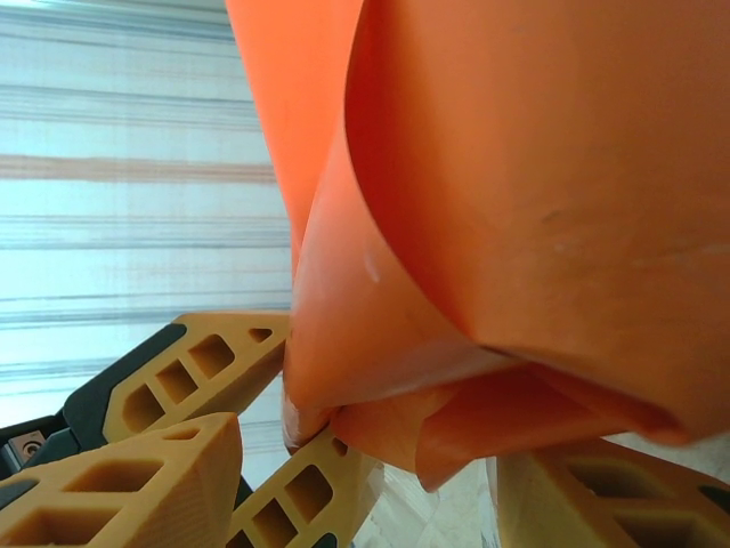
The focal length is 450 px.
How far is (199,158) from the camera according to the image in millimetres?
709

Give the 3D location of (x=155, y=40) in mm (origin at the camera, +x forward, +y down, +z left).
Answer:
(698, -361, 324)

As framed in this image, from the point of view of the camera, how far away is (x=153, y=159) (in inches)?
27.27

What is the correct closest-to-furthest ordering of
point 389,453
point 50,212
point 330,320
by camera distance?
point 330,320 → point 389,453 → point 50,212

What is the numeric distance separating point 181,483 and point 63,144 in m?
0.76

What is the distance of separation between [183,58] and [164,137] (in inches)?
5.15

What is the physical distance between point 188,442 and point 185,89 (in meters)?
0.75

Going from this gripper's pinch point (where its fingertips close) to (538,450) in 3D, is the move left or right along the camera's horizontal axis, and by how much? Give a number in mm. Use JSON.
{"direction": "right", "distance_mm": 28}

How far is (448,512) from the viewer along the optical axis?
0.706 ft

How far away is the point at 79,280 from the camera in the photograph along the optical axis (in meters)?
0.66

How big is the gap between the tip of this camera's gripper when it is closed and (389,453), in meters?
0.006

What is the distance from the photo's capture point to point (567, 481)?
0.07 metres

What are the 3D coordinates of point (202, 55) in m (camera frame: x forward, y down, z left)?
(0.715, -0.345, 0.256)

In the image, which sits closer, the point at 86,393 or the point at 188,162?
the point at 86,393

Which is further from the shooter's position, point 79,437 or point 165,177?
point 165,177

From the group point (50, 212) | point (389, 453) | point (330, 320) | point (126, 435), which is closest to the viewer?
point (330, 320)

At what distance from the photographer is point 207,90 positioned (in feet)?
2.35

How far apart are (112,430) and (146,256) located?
2.061 feet

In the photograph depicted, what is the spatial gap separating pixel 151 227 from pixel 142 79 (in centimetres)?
23.1

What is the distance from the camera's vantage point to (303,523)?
0.365ft

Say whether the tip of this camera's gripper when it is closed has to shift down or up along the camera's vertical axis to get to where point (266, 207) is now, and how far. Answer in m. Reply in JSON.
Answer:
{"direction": "up", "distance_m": 0.138}

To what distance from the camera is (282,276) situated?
2.403 feet

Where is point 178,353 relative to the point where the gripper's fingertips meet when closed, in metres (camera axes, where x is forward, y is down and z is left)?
(0.032, -0.011, 0.052)

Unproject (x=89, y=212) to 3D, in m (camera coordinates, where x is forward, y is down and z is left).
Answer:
(0.667, -0.087, 0.408)

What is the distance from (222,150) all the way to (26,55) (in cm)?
30.1

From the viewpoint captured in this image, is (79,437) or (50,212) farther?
(50,212)

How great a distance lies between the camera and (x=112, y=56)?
26.83 inches
